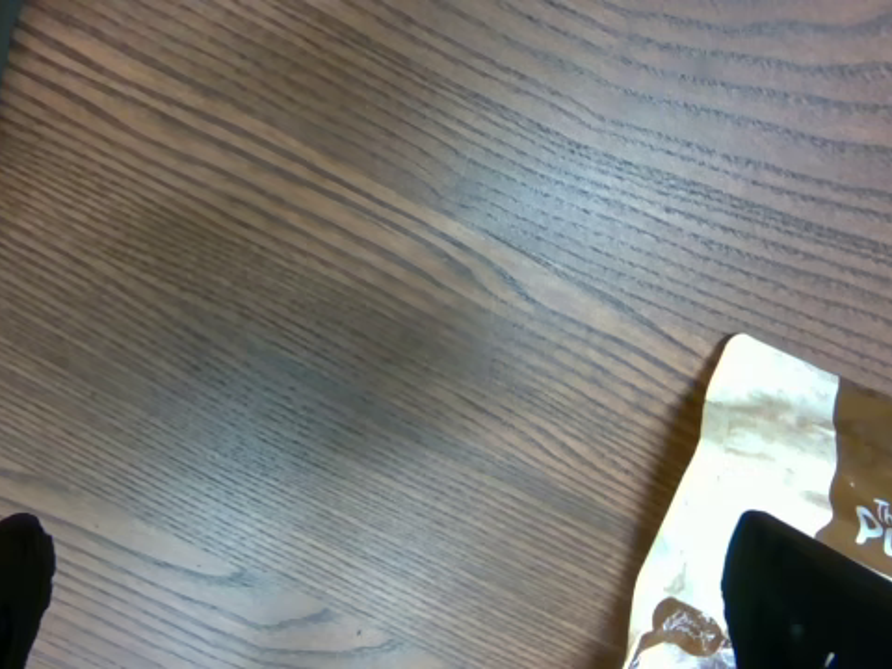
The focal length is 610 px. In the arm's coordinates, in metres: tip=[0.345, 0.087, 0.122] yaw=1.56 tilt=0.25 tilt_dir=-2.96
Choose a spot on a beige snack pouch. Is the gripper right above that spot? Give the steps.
Beige snack pouch: pixel (822, 454)
Spot straight below the gripper: (384, 354)
Error right in the image ≈ 0.163 m
Error up in the image ≈ -0.034 m
Image right, in the arm's axes = (cos(yaw), sin(yaw)) = (cos(1.56), sin(1.56)) = (0.011, 1.000)
Image up, in the arm's axes = (-sin(yaw), cos(yaw)) = (-1.000, 0.011)
Move = error right * image right + error up * image up = 0.163 * (0.011, 1.000) + (-0.034) * (-1.000, 0.011) = (0.036, 0.163) m
Target = tip + move = (0.345, 0.087) + (0.036, 0.163) = (0.381, 0.250) m
Distance to move = sqrt(0.036^2 + 0.163^2) = 0.167 m
Lined up (within 0.02 m)? 0.167 >= 0.02, so no
